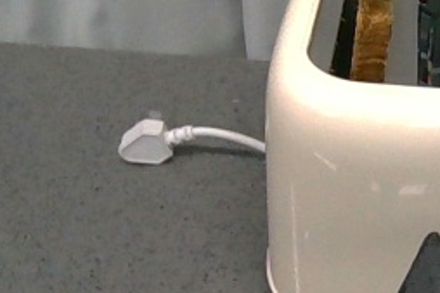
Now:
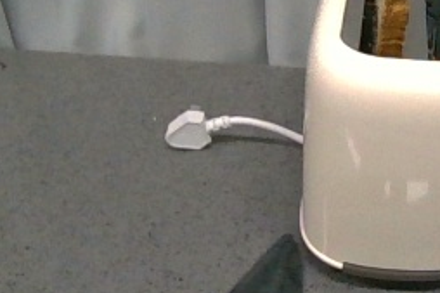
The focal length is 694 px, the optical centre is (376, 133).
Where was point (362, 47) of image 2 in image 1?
[337, 61]
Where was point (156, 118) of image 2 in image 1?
[113, 124]
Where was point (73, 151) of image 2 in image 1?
[13, 166]
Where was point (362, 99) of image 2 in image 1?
[334, 133]
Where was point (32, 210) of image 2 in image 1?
out of view
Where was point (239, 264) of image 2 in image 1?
out of view
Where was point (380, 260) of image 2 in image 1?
out of view
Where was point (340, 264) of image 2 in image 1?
out of view
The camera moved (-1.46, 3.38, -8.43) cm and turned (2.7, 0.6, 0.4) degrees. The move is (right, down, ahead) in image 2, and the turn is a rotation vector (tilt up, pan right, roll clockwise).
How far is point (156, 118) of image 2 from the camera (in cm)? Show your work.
In image 1: (113, 124)
Lens distortion: small
With the camera's turn undone = (113, 124) rotated by (-2.7, -0.6, -0.4) degrees = (105, 159)
Parallax in x = 105 - 156 = -51 px
Pixels from centre = 105 - 376 = -271 px
Depth = (focal length · move right - pixels from centre · move ahead) / parallax = (694 · (-1.46) - (-271) · (-8.43)) / (-51) = (-1013.24 - 2284.53) / (-51) = -3297.77 / (-51) = 64.7 cm
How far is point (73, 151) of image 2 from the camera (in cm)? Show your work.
In image 1: (13, 166)
Lens distortion: small
With the camera's turn undone = (13, 166) rotated by (-2.7, -0.6, -0.4) degrees = (3, 202)
Parallax in x = 3 - 73 = -70 px
Pixels from centre = 3 - 376 = -373 px
Depth = (focal length · move right - pixels from centre · move ahead) / parallax = (694 · (-1.46) - (-373) · (-8.43)) / (-70) = (-1013.24 - 3144.39) / (-70) = -4157.63 / (-70) = 59.4 cm
